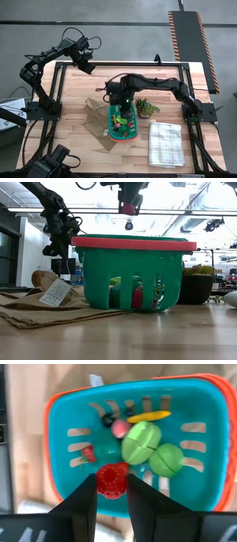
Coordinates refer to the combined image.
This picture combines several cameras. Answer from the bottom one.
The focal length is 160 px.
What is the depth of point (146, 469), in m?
0.27
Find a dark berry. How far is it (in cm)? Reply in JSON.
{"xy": [108, 421], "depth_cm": 27.3}
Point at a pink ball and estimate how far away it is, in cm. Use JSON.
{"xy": [120, 427], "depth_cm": 25.6}
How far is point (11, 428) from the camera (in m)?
0.38
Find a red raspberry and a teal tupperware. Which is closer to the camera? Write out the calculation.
Red raspberry: pixel (110, 481), depth ≈ 10.3 cm
Teal tupperware: pixel (60, 419), depth ≈ 24.6 cm
Compare the depths: 10.3 < 24.6
Closer to the camera: red raspberry
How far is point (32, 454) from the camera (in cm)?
37.2
